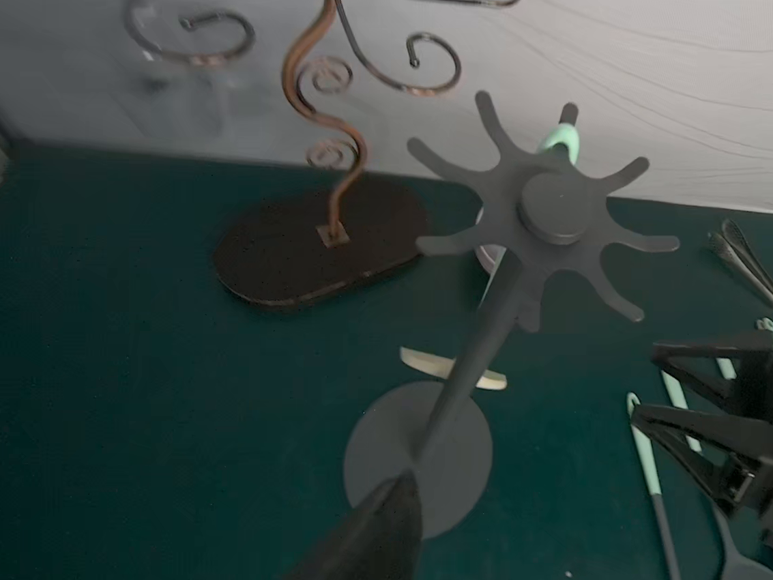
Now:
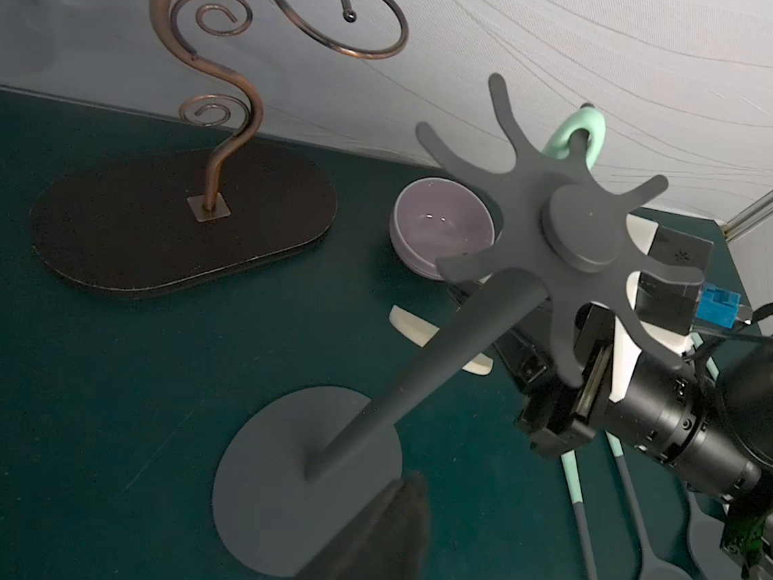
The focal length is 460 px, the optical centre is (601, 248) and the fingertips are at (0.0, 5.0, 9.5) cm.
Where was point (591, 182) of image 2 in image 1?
[571, 170]
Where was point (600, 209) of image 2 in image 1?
[572, 191]
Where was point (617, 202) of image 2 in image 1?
[595, 184]
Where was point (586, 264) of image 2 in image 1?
[555, 237]
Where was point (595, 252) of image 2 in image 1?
[563, 227]
